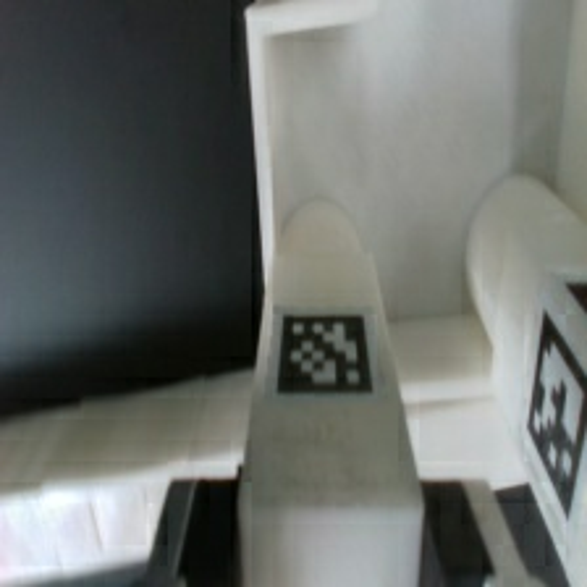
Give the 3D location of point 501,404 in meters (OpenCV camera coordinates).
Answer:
(0.062, 0.020, 0.126)

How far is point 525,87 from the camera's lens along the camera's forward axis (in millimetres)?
138

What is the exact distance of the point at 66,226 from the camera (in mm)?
152

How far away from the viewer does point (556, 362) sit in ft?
0.32

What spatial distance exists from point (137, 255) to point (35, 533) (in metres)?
0.07

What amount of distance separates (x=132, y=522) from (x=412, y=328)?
10.8 centimetres

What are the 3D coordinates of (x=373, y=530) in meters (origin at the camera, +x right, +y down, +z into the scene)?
(0.012, 0.022, 0.067)

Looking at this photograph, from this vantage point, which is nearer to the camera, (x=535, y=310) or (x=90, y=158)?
(x=535, y=310)

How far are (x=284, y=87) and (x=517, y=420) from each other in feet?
0.30

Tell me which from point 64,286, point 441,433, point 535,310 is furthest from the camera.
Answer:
point 64,286

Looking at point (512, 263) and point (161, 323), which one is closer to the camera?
point (512, 263)

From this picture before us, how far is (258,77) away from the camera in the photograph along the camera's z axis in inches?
4.92

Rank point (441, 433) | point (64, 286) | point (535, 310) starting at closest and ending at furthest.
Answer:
1. point (535, 310)
2. point (441, 433)
3. point (64, 286)

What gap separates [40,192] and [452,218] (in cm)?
14.8

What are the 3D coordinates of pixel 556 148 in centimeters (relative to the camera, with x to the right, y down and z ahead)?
(8.9, -2.7, 14.3)

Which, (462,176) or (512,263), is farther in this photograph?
(462,176)

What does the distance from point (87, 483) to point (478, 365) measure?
13.5 cm

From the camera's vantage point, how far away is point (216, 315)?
16.0 cm

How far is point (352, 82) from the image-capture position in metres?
0.14

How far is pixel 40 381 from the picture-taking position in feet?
0.55

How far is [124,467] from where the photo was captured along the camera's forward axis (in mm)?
144

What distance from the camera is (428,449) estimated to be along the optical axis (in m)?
0.14

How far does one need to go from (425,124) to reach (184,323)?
9.8cm
